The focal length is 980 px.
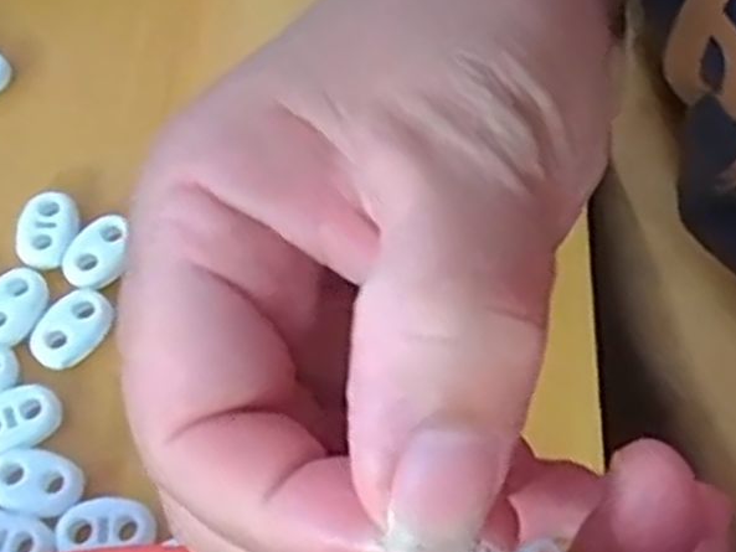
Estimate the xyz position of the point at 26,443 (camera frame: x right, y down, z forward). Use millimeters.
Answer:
(-82, 40, 234)

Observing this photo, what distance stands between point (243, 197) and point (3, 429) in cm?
13.3

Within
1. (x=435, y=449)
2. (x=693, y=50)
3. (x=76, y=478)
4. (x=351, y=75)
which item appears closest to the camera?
(x=435, y=449)

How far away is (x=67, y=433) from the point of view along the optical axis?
0.789ft

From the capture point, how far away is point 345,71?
13.9 centimetres

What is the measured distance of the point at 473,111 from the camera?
130 millimetres

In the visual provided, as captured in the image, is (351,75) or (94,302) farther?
(94,302)

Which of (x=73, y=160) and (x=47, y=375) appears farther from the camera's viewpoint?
(x=73, y=160)

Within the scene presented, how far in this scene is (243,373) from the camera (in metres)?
0.129

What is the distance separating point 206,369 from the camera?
0.127m

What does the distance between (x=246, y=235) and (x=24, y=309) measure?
138 mm

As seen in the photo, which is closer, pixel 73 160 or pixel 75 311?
pixel 75 311

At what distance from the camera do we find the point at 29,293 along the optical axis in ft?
0.824

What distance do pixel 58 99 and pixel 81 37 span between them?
0.024 meters

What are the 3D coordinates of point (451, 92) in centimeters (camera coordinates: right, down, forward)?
(1.1, -2.5, 13.3)

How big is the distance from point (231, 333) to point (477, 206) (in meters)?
0.037

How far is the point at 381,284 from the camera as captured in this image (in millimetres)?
117

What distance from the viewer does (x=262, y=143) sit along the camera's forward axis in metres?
0.134

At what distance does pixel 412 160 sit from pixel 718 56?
102 mm

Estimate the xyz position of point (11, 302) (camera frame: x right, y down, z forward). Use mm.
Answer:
(-91, 7, 250)

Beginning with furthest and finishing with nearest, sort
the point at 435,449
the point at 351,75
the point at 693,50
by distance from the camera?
the point at 693,50 > the point at 351,75 > the point at 435,449

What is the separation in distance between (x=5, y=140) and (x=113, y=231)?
52 mm

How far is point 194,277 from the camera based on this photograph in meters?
0.129
